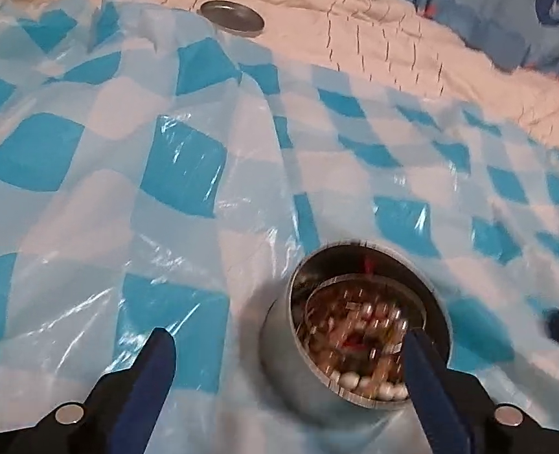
Which has the larger distance to the camera, the spot at pixel (89, 372) or the spot at pixel (122, 255)? the spot at pixel (122, 255)
Which has the larger distance to the camera, the spot at pixel (26, 404) or the spot at pixel (275, 217)? the spot at pixel (275, 217)
Which has the larger distance to the camera, the spot at pixel (333, 368) or the spot at pixel (490, 287)? the spot at pixel (490, 287)
